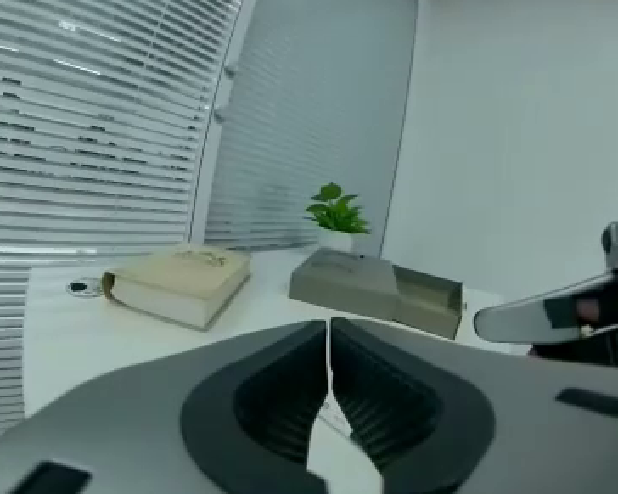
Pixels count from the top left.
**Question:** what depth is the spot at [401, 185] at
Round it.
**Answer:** I'd say 133 centimetres.

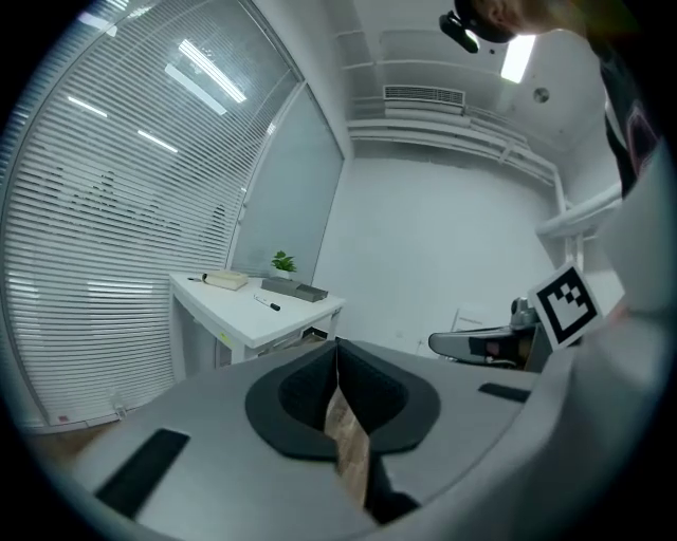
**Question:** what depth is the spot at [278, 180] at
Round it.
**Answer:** I'd say 102 centimetres.

